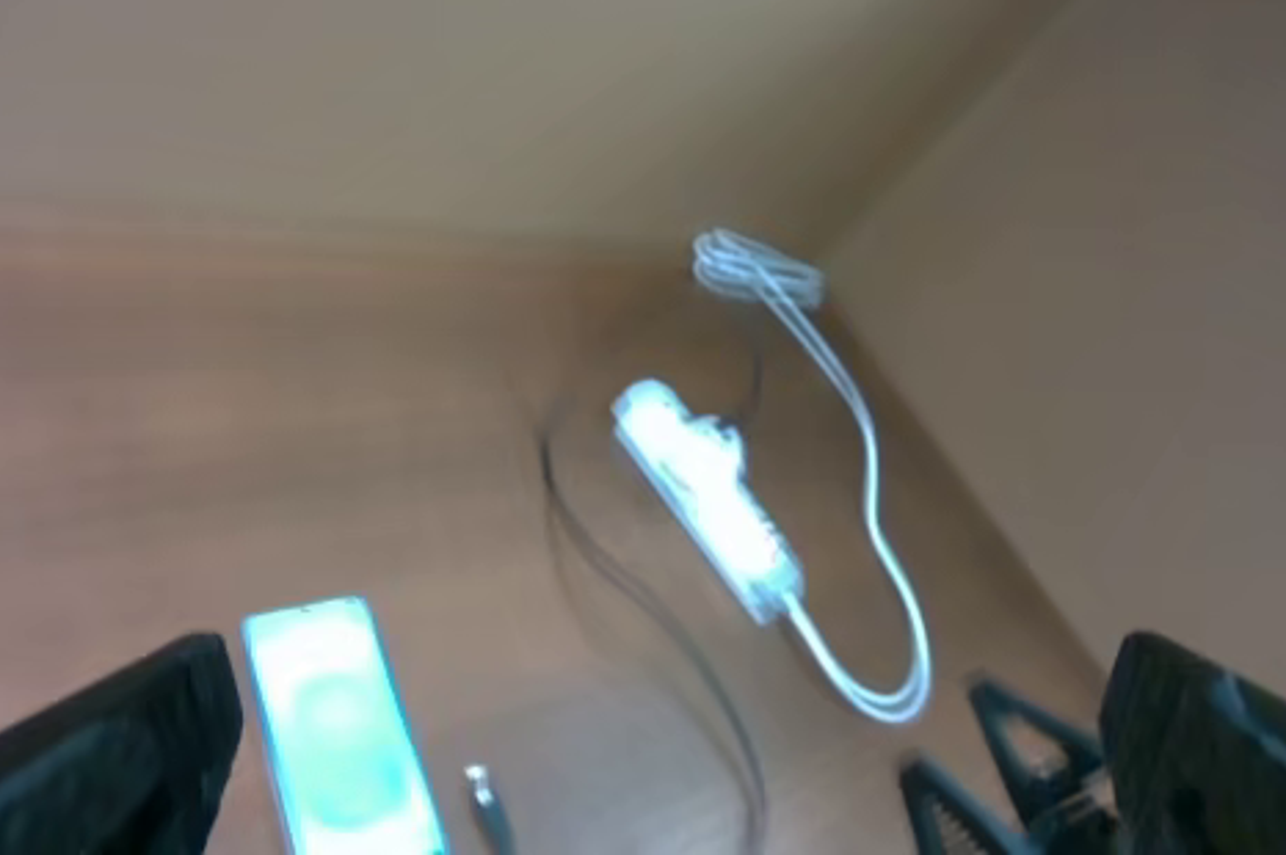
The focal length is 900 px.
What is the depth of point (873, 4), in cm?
81.8
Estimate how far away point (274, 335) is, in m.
0.617
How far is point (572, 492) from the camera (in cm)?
67.7
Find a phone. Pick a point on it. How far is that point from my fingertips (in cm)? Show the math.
Where the fingertips would meet: pixel (669, 678), depth ≈ 9.5 cm
Phone: pixel (340, 757), depth ≈ 45.3 cm
Ahead = object depth − fingertip depth = 45.3 − 9.5 = 35.8 cm
Right of the fingertips ≈ -17.1 cm
Down from the fingertips ≈ 16.8 cm
Total distance = √(ahead² + right² + down²) = √(35.8² + (-17.1)² + 16.8²) = 43.1 cm
